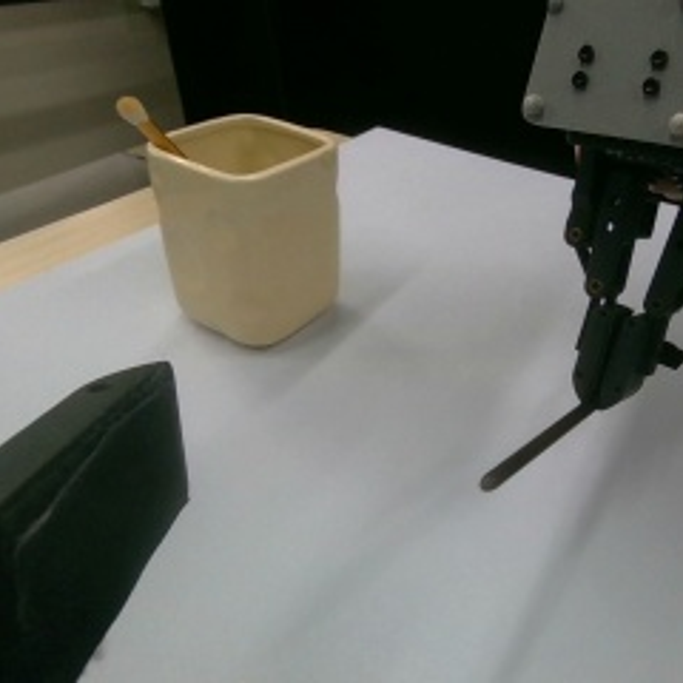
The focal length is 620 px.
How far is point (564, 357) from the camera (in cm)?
38.2
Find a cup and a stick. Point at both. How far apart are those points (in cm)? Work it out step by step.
Cup: pixel (243, 231), depth ≈ 31.5 cm
Stick: pixel (149, 126), depth ≈ 31.5 cm
Offset across the image ≈ 7.3 cm
Depth offset = 31.5 - 31.5 = 0.0 cm
Straight-line distance = √(offset across the image² + depth offset²) = √(7.3² + 0.0²) = 7.3 cm
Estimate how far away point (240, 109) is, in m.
1.41
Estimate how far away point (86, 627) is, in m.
0.07
